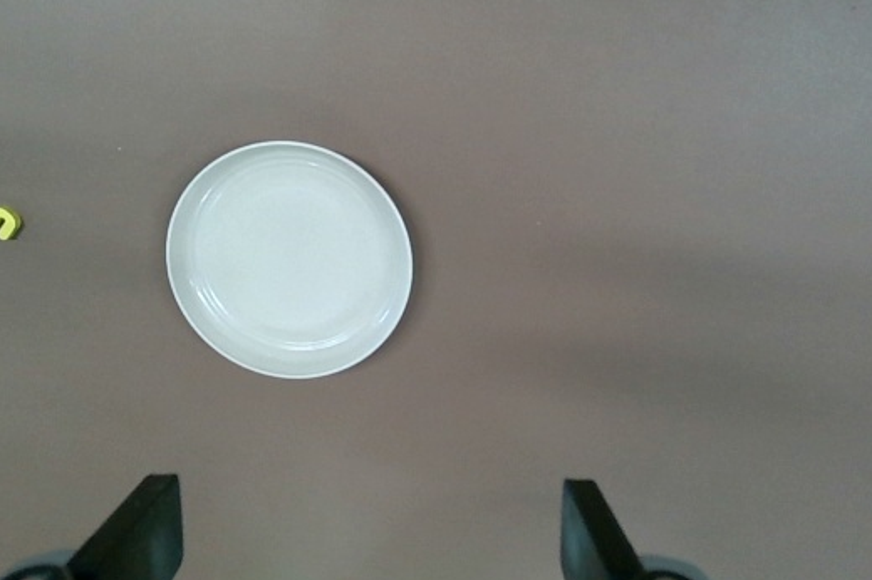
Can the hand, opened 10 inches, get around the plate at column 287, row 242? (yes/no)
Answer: Yes
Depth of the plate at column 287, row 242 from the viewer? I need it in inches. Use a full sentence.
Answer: The estimated depth of the plate at column 287, row 242 from the camera is 21.1 inches.
